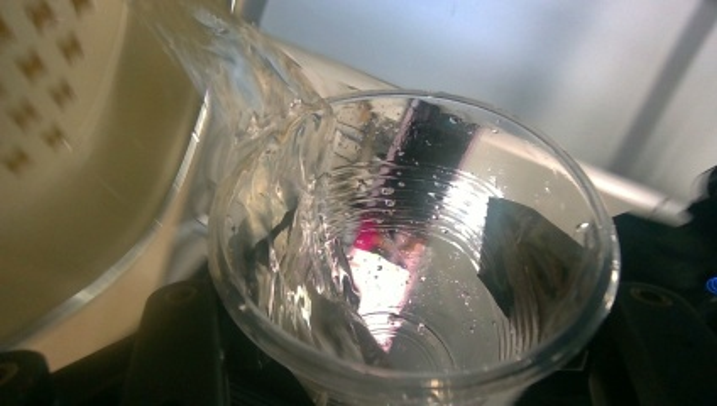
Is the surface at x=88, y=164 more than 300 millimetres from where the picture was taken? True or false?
false

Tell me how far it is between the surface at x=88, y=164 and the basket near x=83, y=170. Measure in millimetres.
2 millimetres

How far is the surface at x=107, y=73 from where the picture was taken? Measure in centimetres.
10.5 centimetres

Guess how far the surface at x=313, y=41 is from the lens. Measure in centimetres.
158.9 centimetres

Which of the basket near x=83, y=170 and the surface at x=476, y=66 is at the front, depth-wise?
the basket near x=83, y=170

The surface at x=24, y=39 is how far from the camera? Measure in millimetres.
81 millimetres

